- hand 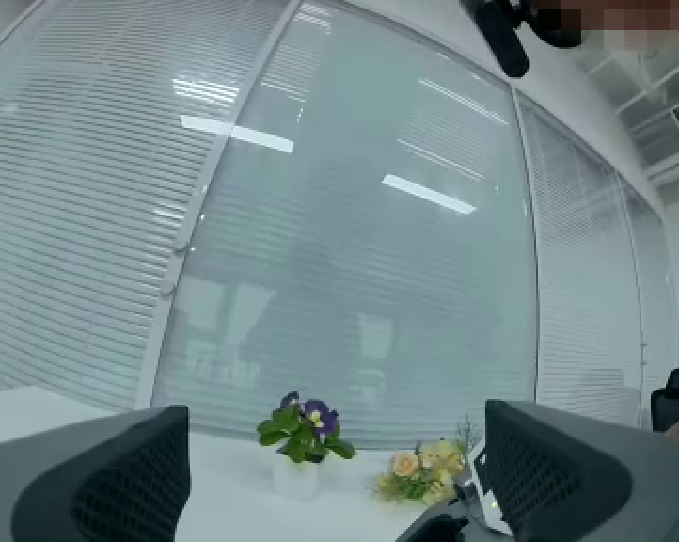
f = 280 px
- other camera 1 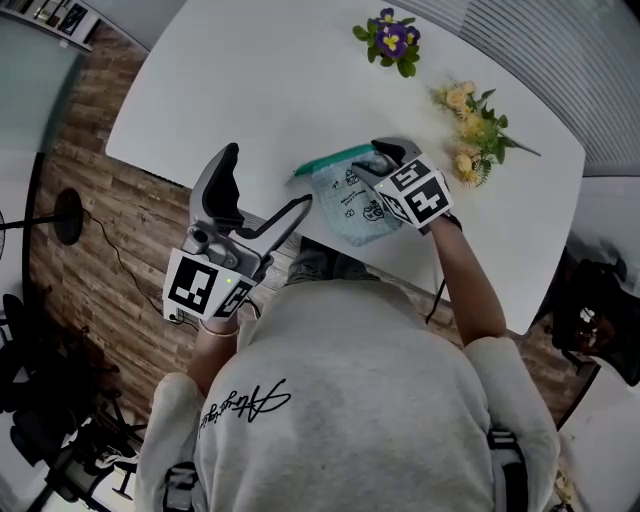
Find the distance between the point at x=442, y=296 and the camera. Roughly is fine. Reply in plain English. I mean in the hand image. The point at x=442, y=296 lies at roughly 750 mm from the camera.
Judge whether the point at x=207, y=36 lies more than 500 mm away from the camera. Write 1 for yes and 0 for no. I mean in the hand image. 1
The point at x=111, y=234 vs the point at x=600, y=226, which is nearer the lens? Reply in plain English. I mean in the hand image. Comparing how far the point at x=111, y=234 and the point at x=600, y=226 are from the camera, the nearer is the point at x=111, y=234.
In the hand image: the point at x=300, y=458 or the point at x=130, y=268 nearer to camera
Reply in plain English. Of the point at x=300, y=458 and the point at x=130, y=268, nearest the camera position is the point at x=300, y=458.
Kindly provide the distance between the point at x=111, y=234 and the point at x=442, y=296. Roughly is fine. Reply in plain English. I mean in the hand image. A straight line from the point at x=111, y=234 to the point at x=442, y=296 would be 832 mm long.
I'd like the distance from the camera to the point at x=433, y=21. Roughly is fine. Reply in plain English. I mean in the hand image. The point at x=433, y=21 appears at a camera distance of 1067 mm.
